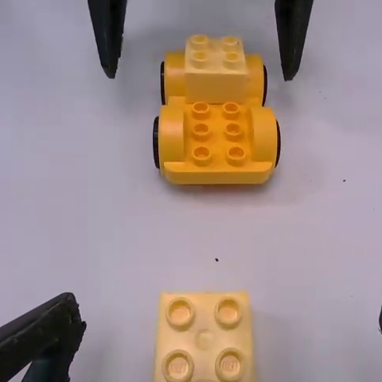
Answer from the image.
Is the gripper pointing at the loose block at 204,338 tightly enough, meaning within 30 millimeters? yes
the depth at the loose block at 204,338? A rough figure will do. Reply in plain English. 101 millimeters.
